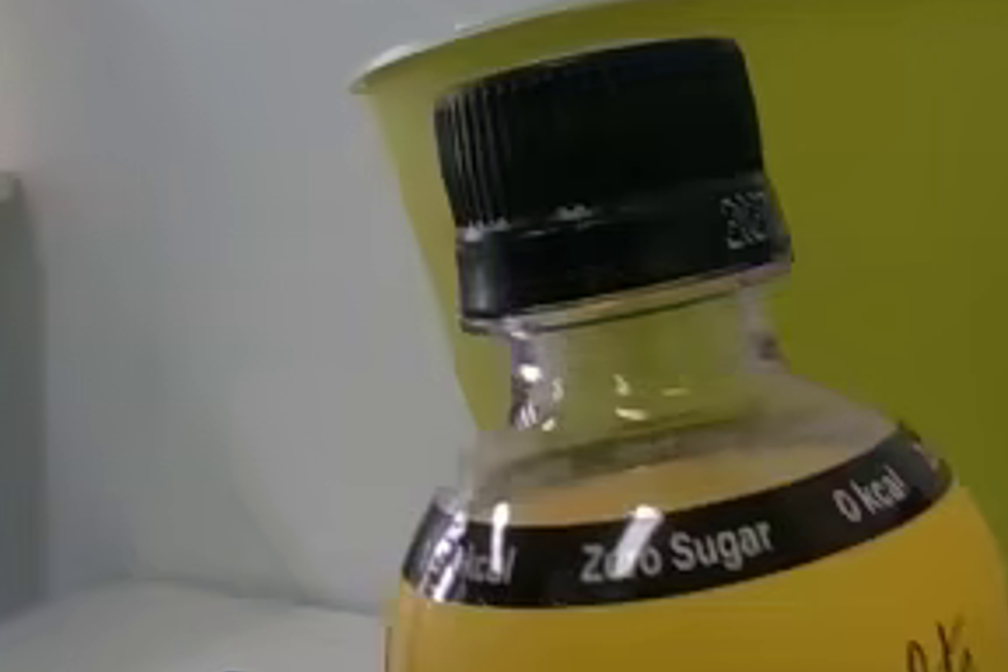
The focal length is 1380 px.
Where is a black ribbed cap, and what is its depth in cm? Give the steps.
Position in the image: (624, 162)
Edge pixels: (451, 202), (760, 143)
Apparent size = sqrt((760 - 451)**2 + (202 - 143)**2) = 315 px
Real size ~ 2.8 cm
Depth = focal length * real size / apparent size = 1380 * 2.8 / 315 = 12.3 cm
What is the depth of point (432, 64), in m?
0.274
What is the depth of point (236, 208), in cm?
70.2
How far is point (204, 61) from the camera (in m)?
0.683
